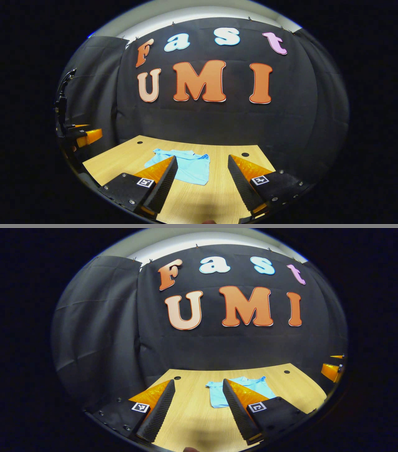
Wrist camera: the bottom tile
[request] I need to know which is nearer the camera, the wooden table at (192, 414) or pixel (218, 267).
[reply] the wooden table at (192, 414)
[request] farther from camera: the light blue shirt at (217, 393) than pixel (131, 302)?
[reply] no
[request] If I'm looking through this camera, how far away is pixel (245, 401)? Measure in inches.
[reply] 3.2 in
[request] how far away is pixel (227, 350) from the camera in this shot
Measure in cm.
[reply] 71.8 cm
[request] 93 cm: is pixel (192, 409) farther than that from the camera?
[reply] no
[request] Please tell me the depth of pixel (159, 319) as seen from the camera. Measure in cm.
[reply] 76.2 cm
